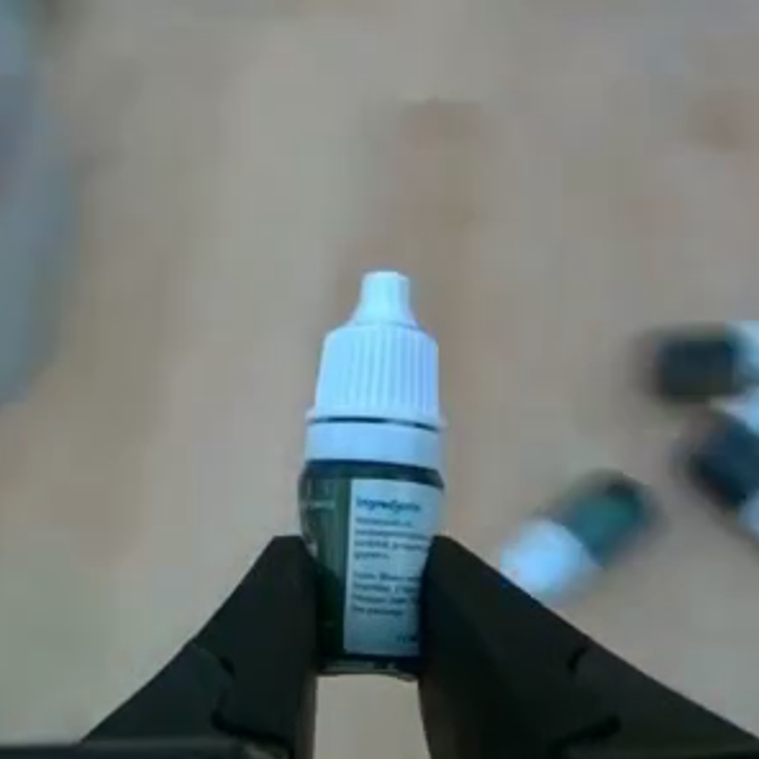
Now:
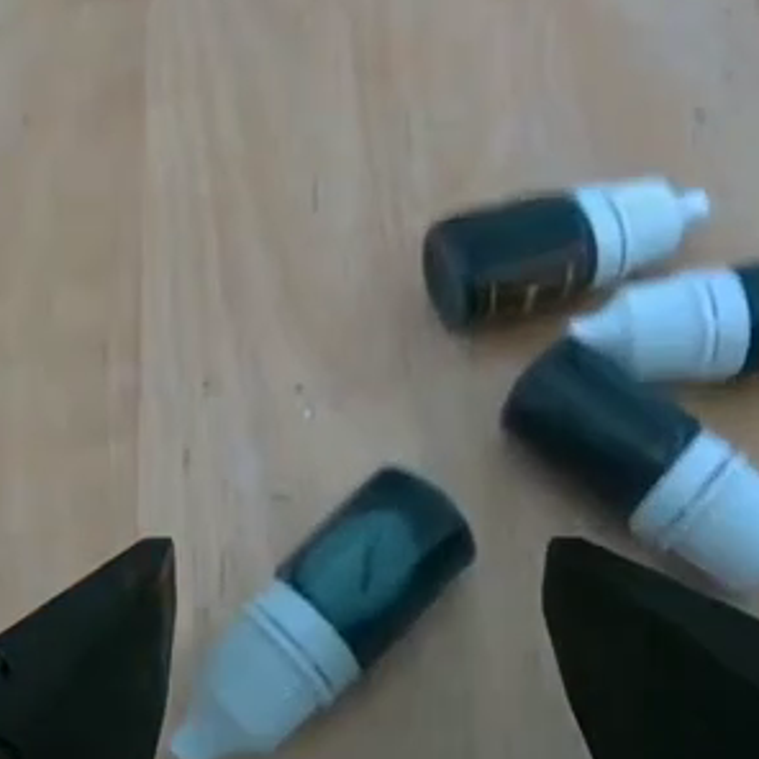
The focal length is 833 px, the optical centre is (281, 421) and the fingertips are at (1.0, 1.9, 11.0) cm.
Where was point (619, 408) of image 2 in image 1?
[753, 462]
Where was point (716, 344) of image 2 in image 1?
out of view
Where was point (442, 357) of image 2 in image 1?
[651, 415]
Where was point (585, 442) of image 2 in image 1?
[729, 476]
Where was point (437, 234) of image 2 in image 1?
[653, 344]
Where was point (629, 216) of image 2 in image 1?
out of view
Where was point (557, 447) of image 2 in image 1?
[713, 477]
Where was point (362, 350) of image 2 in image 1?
[602, 402]
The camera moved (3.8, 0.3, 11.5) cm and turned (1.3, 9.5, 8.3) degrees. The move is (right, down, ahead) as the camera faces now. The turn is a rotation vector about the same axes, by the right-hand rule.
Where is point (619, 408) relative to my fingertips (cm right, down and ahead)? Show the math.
In image 1: (753, 462)
Lens distortion: small, but the parallax is too slight for a reliable depth
Depth by eye ≈ 12.0 cm
Right of the camera = (x − centre x) × depth ÷ focal length = (619 − 281) × 12.0 ÷ 833 = 4.9 cm
Down from the camera = (y − centre y) × depth ÷ focal length = (408 − 421) × 12.0 ÷ 833 = -0.2 cm
Offset = (right, down, depth) − fingertips = (4.9, -0.2, 12.0) − (1.0, 1.9, 11.0) = (3.9, -2.1, 1.0) cm
If I closed now, would that point be between the fingertips? no
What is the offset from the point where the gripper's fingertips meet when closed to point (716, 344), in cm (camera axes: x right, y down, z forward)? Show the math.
In image 1: out of view, so can't triangulate
Depth by eye ≈ 12.6 cm
Right of the camera = (x − centre x) × depth ÷ focal length = (716 − 281) × 12.6 ÷ 833 = 6.6 cm
Down from the camera = (y − centre y) × depth ÷ focal length = (344 − 421) × 12.6 ÷ 833 = -1.2 cm
Offset = (right, down, depth) − fingertips = (6.6, -1.2, 12.6) − (1.0, 1.9, 11.0) = (5.6, -3.1, 1.6) cm
If I closed now, would that point be between the fingertips? no
